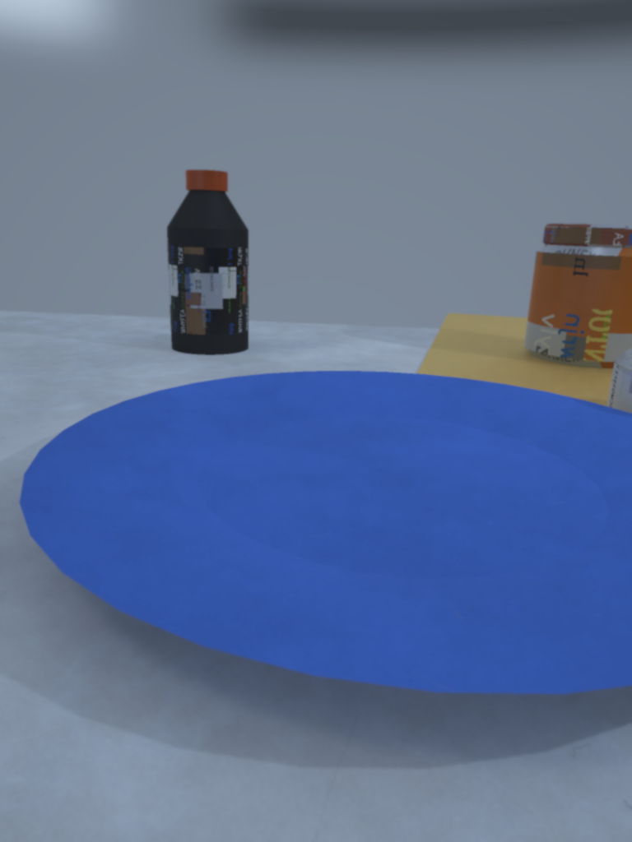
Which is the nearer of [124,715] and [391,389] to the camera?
[124,715]

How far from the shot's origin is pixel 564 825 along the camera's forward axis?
0.101 m

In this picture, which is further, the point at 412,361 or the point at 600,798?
the point at 412,361

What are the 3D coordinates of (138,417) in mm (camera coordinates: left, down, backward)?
(75, -2, -260)

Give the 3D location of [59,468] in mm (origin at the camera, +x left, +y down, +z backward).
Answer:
(84, 15, -202)

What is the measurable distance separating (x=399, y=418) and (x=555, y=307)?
0.214 m

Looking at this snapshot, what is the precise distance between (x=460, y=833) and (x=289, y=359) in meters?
0.368

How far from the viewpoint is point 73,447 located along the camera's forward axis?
0.724 feet

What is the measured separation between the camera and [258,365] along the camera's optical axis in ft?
1.398

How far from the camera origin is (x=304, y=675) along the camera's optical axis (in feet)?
0.437

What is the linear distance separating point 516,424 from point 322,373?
0.109 m

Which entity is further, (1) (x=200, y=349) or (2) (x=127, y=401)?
(1) (x=200, y=349)

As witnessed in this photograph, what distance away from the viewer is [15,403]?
1.055 feet

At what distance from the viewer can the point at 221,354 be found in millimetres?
457

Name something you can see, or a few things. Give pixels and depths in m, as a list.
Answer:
- plate (358,526): 0.189 m

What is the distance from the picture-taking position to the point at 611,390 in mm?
312

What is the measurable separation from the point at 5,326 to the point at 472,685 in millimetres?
549

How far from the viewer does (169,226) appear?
0.442m
